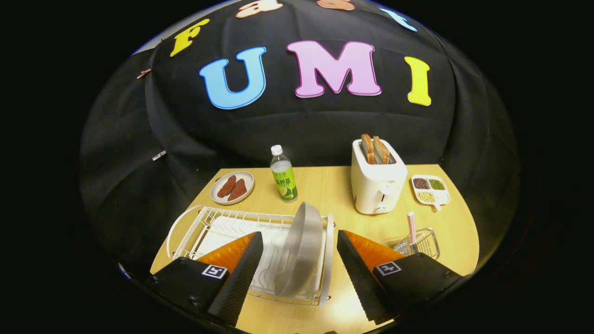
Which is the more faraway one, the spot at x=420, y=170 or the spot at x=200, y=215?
spot at x=420, y=170
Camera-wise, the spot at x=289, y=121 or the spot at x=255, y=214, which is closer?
spot at x=255, y=214
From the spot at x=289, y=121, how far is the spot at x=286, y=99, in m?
0.106
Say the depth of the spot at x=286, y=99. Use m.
0.525
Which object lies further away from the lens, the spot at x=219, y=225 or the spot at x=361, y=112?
spot at x=361, y=112
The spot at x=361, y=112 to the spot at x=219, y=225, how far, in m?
0.708
